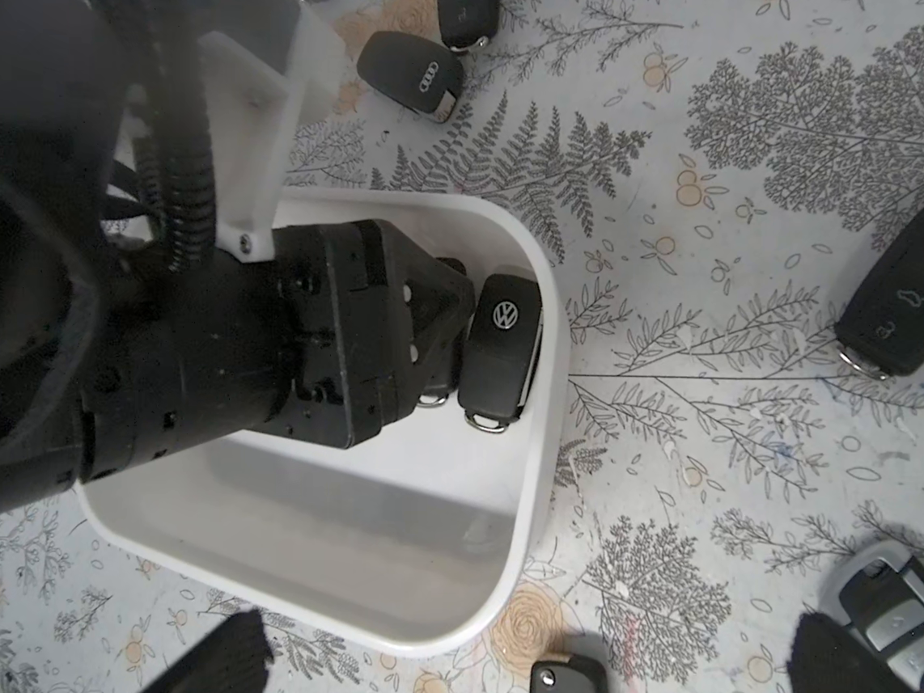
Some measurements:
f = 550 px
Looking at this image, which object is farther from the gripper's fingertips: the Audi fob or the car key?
the Audi fob
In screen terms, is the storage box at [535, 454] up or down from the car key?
down
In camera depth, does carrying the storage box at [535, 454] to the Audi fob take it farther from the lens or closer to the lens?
farther
